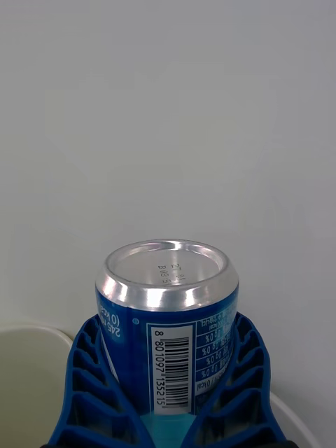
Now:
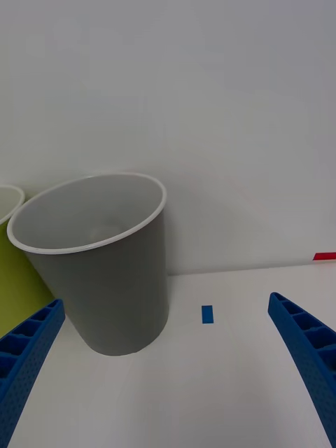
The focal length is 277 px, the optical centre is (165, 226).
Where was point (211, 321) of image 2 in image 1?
out of view
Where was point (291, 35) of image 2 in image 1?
out of view
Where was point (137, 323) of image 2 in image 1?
out of view
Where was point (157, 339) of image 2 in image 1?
out of view
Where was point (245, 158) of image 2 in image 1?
out of view
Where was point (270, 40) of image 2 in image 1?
out of view
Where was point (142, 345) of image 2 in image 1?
out of view
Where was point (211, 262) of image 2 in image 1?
out of view
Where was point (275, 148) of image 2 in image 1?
out of view
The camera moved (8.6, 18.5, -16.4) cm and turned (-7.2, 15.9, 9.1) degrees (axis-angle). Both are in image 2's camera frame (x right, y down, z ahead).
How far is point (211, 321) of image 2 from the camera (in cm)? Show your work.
Same point in image 1: out of view, so can't triangulate
Depth by eye ≈ 45.6 cm
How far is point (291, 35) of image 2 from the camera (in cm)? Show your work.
Same point in image 1: out of view, so can't triangulate
Depth by eye ≈ 33.9 cm
